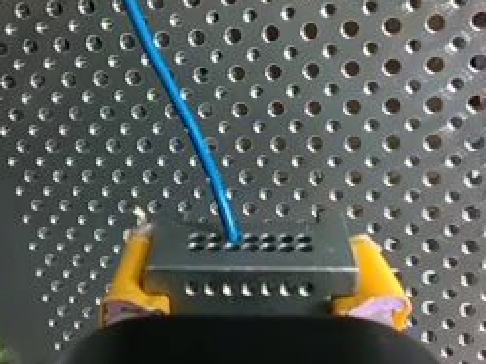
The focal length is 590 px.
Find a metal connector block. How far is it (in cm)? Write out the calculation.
Location: (277, 273)
Edges: (146, 266), (355, 270)
Size in the image = √((355 - 146)² + (270 - 266)²) = 209 px
Real size ≈ 3.9 cm
Depth = focal length · real size / size in the image = 590 · 3.9 / 209 = 11.0 cm
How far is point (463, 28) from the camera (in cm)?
28.1
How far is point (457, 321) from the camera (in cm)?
33.9
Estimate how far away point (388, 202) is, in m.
0.322
